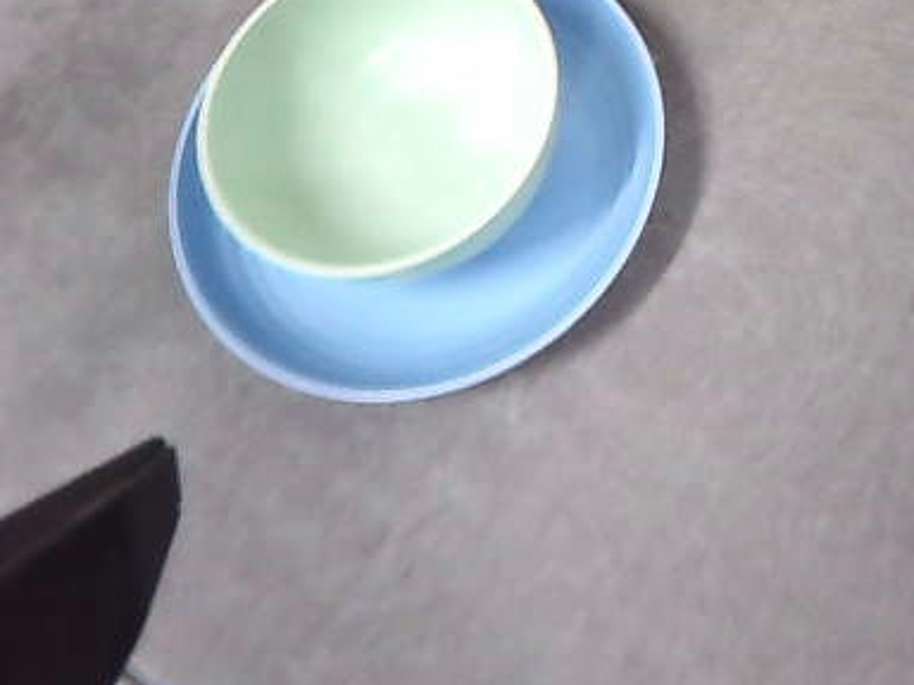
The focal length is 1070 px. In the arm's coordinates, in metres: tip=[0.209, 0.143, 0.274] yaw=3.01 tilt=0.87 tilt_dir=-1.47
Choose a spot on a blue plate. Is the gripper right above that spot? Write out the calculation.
Blue plate: pixel (401, 336)
Where the gripper would land: (774, 654)
Gap right in the image ≈ -0.128 m
Gap up in the image ≈ 0.110 m
Image right, in the arm's axes = (cos(yaw), sin(yaw)) = (cos(3.01), sin(3.01)) = (-0.991, 0.131)
Image up, in the arm's axes = (-sin(yaw), cos(yaw)) = (-0.131, -0.991)
Move = gap right × image right + gap up × image up = -0.128 × (-0.991, 0.131) + 0.110 × (-0.131, -0.991) = (0.112, -0.126) m
Goal = tip + move = (0.209, 0.143) + (0.112, -0.126) = (0.321, 0.017) m
Length of the move = √(0.112² + (-0.126)²) = 0.169 m
Lined up (within 0.02 m)? 0.169 ≥ 0.02, so no
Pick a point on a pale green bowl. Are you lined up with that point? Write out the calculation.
Pale green bowl: pixel (379, 103)
Where the gripper would land: (774, 654)
Gap right in the image ≈ -0.139 m
Gap up in the image ≈ 0.207 m
Image right, in the arm's axes = (cos(yaw), sin(yaw)) = (cos(3.01), sin(3.01)) = (-0.991, 0.131)
Image up, in the arm's axes = (-sin(yaw), cos(yaw)) = (-0.131, -0.991)
Move = gap right × image right + gap up × image up = -0.139 × (-0.991, 0.131) + 0.207 × (-0.131, -0.991) = (0.111, -0.223) m
Goal = tip + move = (0.209, 0.143) + (0.111, -0.223) = (0.320, -0.080) m
Length of the move = √(0.111² + (-0.223)²) = 0.249 m
Lined up (within 0.02 m)? 0.249 ≥ 0.02, so no
